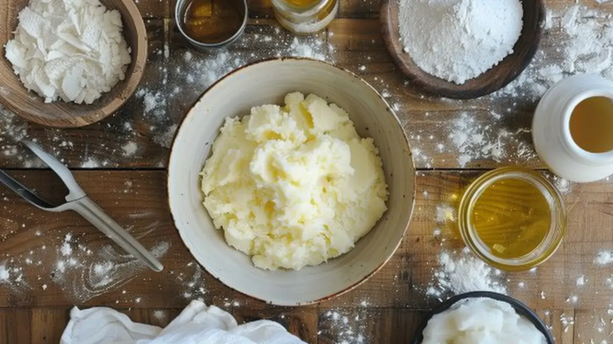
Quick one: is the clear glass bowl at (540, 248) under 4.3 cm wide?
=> No.
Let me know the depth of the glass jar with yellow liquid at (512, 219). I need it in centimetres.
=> 90.9 cm.
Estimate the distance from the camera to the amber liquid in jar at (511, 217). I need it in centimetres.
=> 90.9 cm.
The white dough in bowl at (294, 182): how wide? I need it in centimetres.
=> 14.4 cm.
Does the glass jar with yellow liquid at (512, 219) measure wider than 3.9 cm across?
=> Yes.
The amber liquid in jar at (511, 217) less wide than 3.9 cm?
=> No.
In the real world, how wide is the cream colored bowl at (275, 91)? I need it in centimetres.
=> 19.2 cm.
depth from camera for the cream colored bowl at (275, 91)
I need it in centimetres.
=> 86.6 cm.
